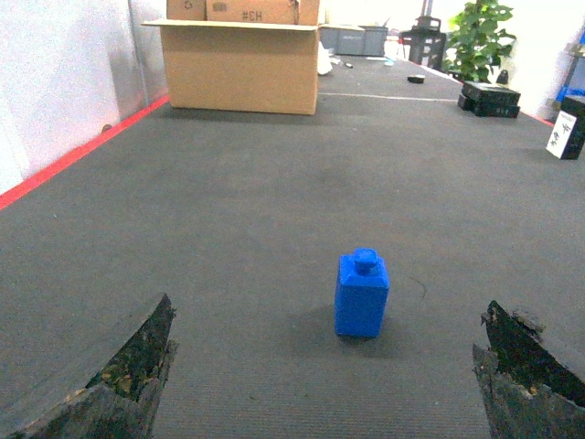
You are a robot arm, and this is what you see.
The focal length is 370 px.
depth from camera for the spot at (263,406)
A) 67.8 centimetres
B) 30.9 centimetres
B
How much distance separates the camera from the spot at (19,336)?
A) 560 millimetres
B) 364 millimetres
B
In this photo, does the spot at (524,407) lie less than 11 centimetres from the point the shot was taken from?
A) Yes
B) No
A
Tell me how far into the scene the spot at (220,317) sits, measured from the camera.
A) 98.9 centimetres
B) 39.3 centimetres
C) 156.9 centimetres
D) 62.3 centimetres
B
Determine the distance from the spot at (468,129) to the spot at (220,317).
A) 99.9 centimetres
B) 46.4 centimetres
A
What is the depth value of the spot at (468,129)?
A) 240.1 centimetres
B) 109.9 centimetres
B
